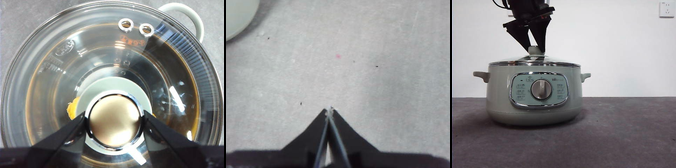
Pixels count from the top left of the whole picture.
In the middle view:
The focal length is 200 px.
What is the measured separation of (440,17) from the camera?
52.1 cm

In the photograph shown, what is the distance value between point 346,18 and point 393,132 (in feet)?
0.925

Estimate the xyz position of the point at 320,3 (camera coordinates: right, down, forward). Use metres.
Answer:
(-0.043, -0.201, 0.481)

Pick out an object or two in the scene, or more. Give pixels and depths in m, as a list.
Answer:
- pot (227, 10): 0.334 m

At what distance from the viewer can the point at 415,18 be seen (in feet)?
1.665

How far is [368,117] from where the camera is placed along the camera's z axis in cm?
40.6

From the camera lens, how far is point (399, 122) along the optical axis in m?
0.412

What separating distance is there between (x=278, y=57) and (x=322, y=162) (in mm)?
349

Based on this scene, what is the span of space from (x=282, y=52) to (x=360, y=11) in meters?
0.222

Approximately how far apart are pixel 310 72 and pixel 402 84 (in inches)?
7.97

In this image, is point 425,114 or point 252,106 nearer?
point 252,106

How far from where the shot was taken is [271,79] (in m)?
0.399

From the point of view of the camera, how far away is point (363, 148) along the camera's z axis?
83 mm

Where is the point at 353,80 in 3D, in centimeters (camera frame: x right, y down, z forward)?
(3.3, -0.7, 42.7)

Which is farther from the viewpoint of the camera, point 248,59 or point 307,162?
point 248,59

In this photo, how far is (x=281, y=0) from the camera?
0.465 meters

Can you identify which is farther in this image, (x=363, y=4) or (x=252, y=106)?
(x=363, y=4)

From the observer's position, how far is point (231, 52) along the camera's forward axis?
0.405 metres
